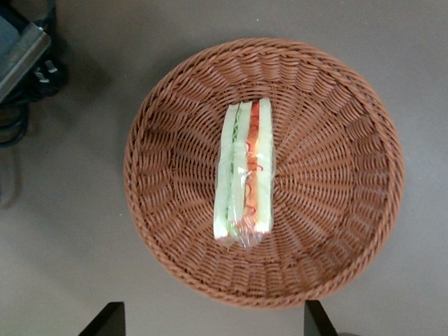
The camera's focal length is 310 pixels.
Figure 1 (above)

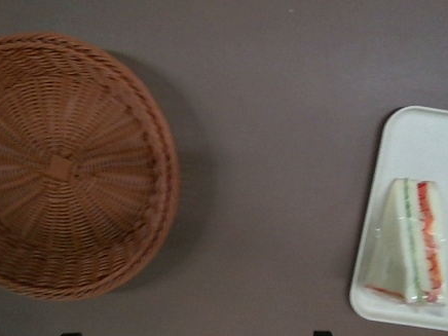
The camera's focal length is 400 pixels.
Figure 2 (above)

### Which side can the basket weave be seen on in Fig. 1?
right

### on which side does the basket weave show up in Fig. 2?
left

